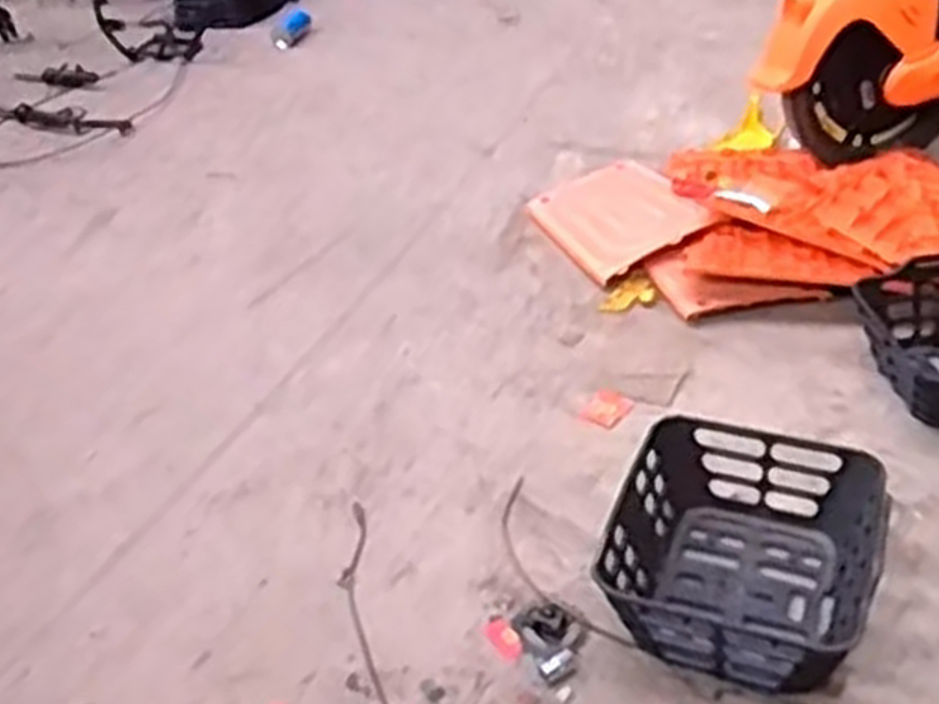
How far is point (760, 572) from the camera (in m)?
1.27
